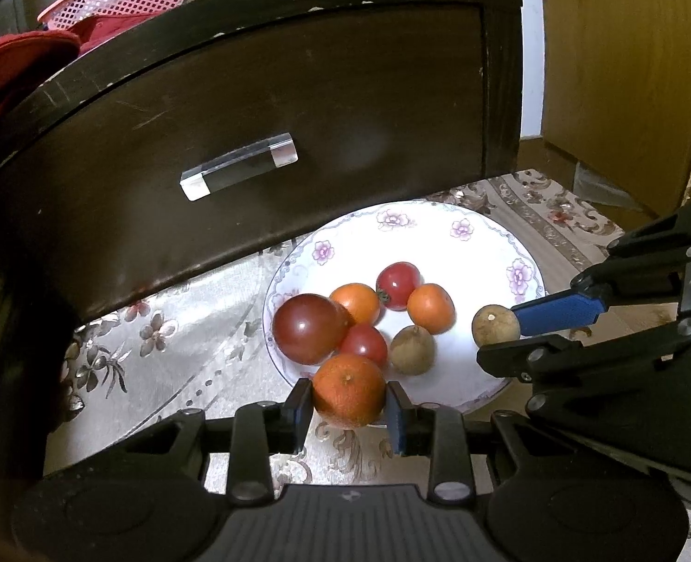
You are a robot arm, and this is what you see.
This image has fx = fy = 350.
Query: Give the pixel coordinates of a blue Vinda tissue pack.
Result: not in this picture
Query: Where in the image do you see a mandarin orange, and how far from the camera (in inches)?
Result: (349, 390), 5.5 in
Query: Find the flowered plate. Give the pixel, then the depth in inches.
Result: (440, 236), 10.3 in
